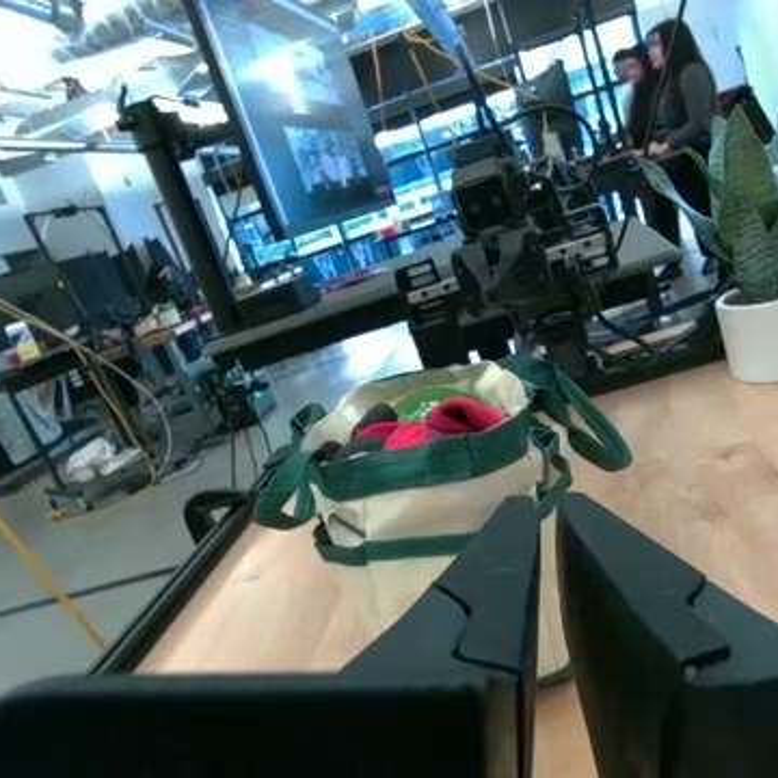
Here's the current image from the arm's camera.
Question: left or right of the jaws: the bag @ (403,504)
Use a full sentence.
Answer: Compared with the jaws, the bag @ (403,504) is off to the left.

